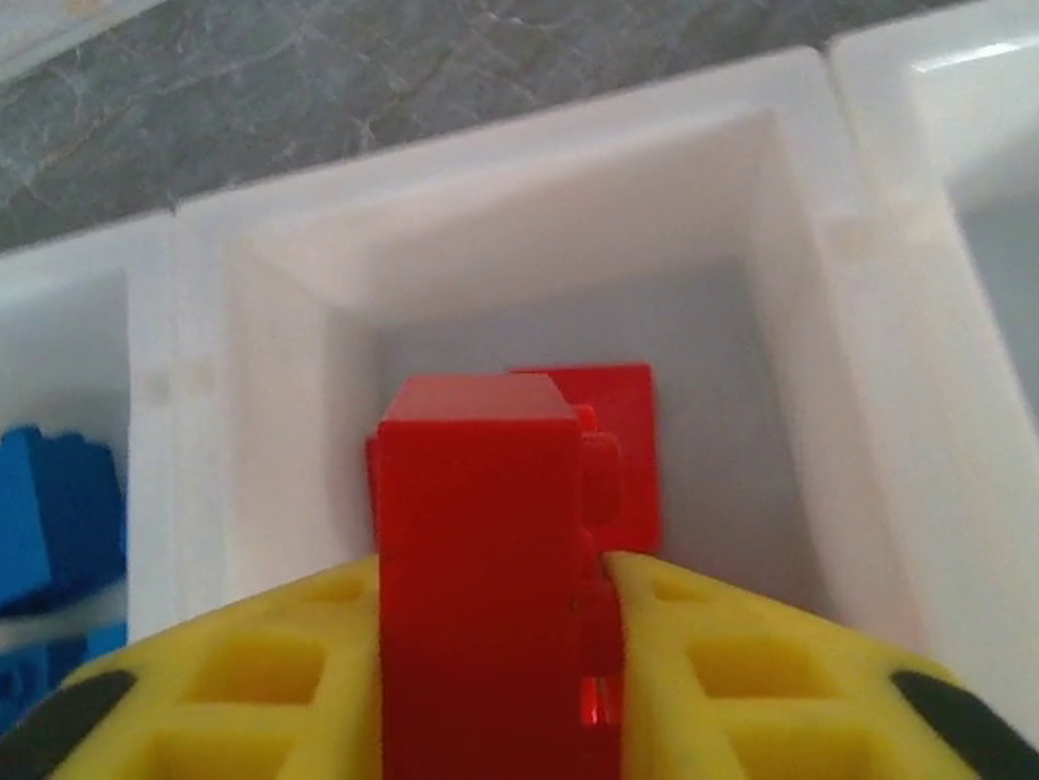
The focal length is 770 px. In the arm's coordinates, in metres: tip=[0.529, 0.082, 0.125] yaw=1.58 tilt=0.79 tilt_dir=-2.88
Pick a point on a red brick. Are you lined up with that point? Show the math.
Red brick: at (478, 564)
Going straight down, the gripper lands at: (511, 590)
Error right in the picture ~ 0.002 m
Error up in the picture ~ 0.003 m
Picture right, in the arm's axes = (cos(yaw), sin(yaw)) = (cos(1.58), sin(1.58)) = (-0.009, 1.000)
Picture up, in the arm's axes = (-sin(yaw), cos(yaw)) = (-1.000, -0.009)
Move = error right * picture right + error up * picture up = 0.002 * (-0.009, 1.000) + 0.003 * (-1.000, -0.009) = (-0.003, 0.002) m
Target = tip + move = (0.529, 0.082) + (-0.003, 0.002) = (0.526, 0.084) m
Length of the move = sqrt((-0.003)**2 + 0.002**2) = 0.004 m
Lined up (within 0.02 m)? 0.004 < 0.02, so yes
